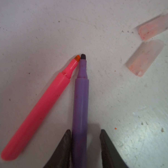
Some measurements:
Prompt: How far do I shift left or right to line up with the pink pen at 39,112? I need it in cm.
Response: 4.5 cm left

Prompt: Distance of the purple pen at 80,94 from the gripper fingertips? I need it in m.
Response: 0.040 m

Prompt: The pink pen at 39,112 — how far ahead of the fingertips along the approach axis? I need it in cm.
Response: 1.1 cm

